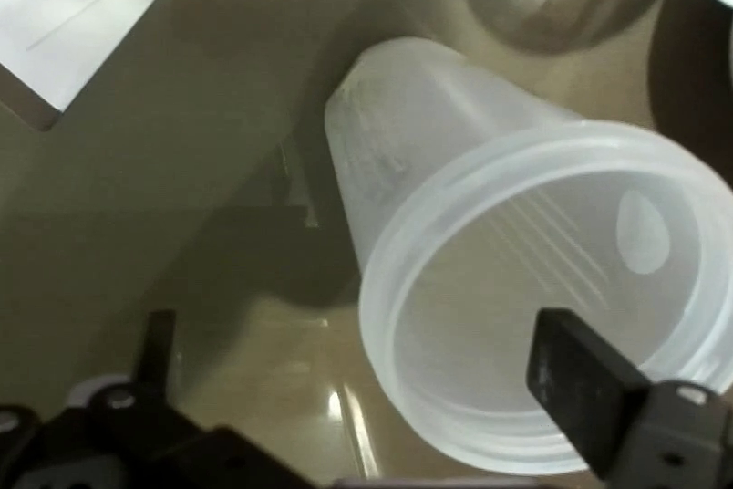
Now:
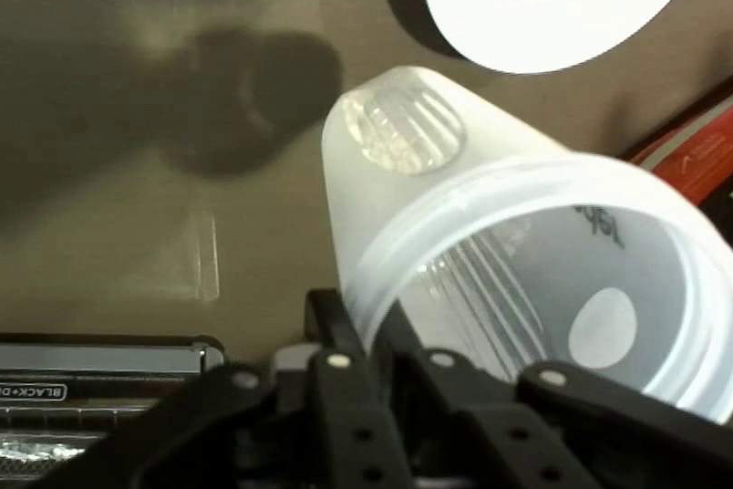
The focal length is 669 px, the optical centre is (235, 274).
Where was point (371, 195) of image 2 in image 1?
moved
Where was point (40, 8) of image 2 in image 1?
[177, 186]
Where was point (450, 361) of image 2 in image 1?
on the gripper
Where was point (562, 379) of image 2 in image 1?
on the gripper
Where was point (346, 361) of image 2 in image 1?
on the gripper
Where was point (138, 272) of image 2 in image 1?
out of view
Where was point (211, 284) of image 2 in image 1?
out of view
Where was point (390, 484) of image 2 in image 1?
on the gripper
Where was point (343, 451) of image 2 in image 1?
on the gripper
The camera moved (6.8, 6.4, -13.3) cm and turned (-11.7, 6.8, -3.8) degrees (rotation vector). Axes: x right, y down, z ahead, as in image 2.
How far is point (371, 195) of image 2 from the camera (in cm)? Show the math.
Match in image 1: it moved, so can't triangulate
Depth by eye ≈ 17.9 cm
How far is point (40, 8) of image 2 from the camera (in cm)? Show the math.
Match in image 1: (177, 186)
Lens distortion: small
Without the rotation = (177, 186) rotated by (11.7, -6.8, 3.8) degrees = (102, 31)
Shift in x = 102 − 40 = 62 px
Pixels from centre = 102 − 235 = -133 px
Depth = (focal length × move right − pixels from centre × move ahead) / shift = (669 × 6.8 − (-133) × (-13.3)) / 62 = (4549.2 − 1768.9) / 62 = 2780.3 / 62 = 44.8 cm
